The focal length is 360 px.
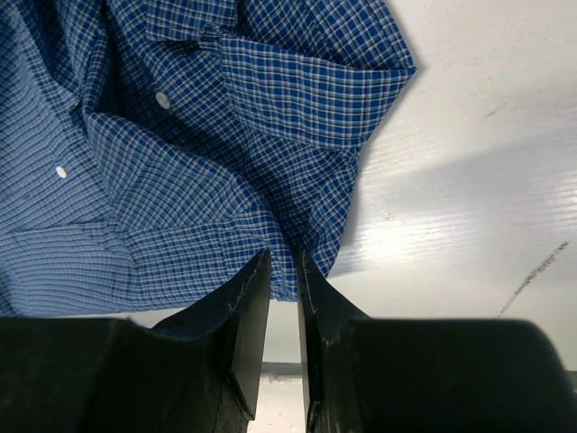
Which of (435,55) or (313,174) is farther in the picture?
(313,174)

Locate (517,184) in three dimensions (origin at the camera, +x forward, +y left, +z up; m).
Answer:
(0.185, -0.116, 0.015)

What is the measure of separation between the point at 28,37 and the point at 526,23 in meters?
0.364

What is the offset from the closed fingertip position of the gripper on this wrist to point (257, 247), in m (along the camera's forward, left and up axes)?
(0.094, 0.021, -0.004)

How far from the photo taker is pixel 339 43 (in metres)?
0.189

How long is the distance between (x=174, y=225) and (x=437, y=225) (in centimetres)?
19.2

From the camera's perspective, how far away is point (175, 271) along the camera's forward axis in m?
0.293

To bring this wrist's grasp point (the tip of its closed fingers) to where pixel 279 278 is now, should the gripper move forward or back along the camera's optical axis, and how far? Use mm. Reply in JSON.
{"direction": "forward", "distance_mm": 81}

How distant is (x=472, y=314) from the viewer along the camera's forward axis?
22.4cm

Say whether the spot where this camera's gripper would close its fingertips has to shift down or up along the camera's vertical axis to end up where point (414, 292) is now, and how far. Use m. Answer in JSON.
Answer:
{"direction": "down", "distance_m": 0.034}

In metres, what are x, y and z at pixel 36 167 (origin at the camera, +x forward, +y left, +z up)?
(0.372, 0.276, 0.049)

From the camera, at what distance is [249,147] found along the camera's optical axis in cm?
23.9

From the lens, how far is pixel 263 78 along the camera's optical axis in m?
0.198

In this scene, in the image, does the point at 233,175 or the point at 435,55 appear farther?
the point at 233,175

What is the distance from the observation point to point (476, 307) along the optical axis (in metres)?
0.221

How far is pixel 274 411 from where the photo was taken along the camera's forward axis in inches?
13.68

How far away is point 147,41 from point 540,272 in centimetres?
27.3

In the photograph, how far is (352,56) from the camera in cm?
18.9

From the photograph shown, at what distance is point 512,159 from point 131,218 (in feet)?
0.909

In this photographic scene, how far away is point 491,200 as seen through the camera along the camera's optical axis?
7.62 inches

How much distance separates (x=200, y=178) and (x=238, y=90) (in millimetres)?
66

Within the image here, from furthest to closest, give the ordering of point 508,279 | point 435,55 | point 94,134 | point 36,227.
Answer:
point 36,227
point 94,134
point 508,279
point 435,55

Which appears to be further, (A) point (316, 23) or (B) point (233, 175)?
(B) point (233, 175)

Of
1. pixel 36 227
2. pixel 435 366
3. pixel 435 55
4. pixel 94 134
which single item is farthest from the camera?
pixel 36 227

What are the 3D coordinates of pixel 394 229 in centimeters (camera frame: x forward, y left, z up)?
(22.5, -6.2, -1.0)

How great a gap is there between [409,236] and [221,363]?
18.4 cm

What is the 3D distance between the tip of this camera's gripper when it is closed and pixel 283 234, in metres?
0.081
